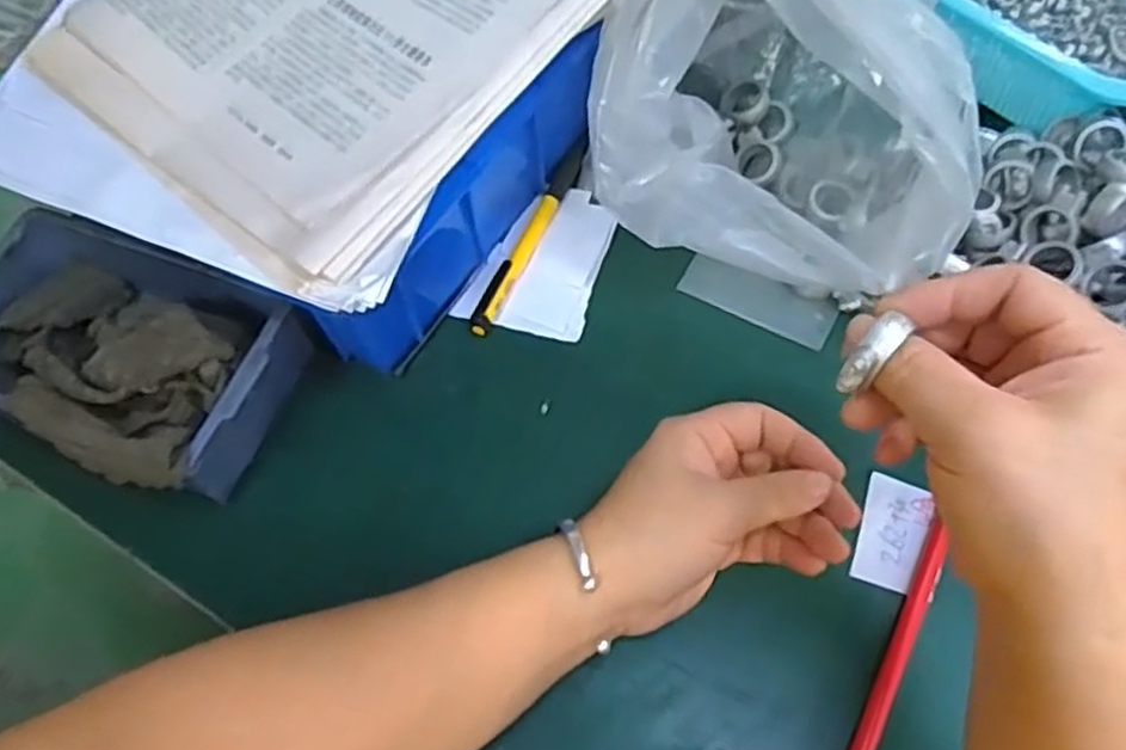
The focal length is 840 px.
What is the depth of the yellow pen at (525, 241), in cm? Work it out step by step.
Opposite edges: (585, 147), (474, 336)
Real size across the view ≈ 11.7 cm
Apparent size = sqrt((585 - 474)^2 + (336 - 147)^2) = 219 px
Distance = focal length * real size / apparent size = 840 * 11.7 / 219 = 44.9 cm
